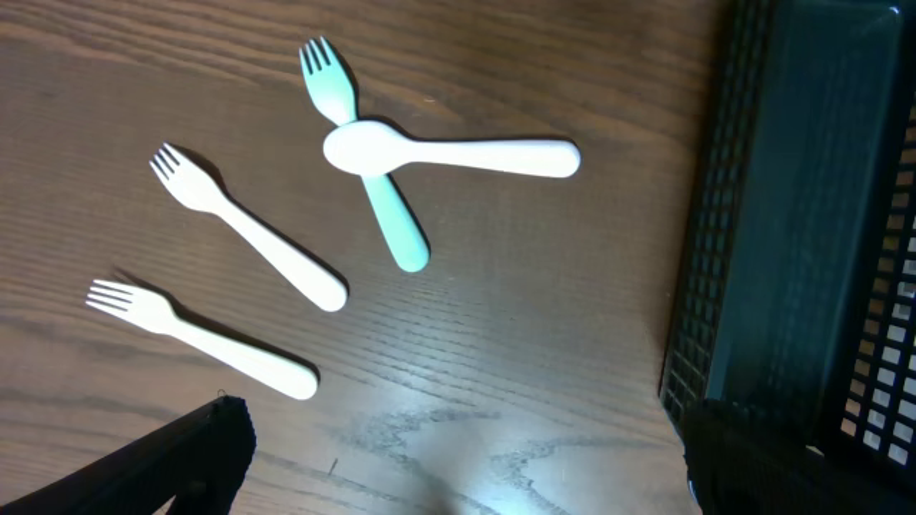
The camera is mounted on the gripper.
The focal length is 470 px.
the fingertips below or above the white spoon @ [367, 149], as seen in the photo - below
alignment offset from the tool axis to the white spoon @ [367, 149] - 5.9 centimeters left / 0.6 centimeters up
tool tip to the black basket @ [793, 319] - 27.9 centimeters
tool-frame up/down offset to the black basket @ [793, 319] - 8.7 centimeters down
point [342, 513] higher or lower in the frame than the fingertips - lower
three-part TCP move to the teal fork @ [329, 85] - 8.2 centimeters left / 4.2 centimeters up / 23.4 centimeters forward
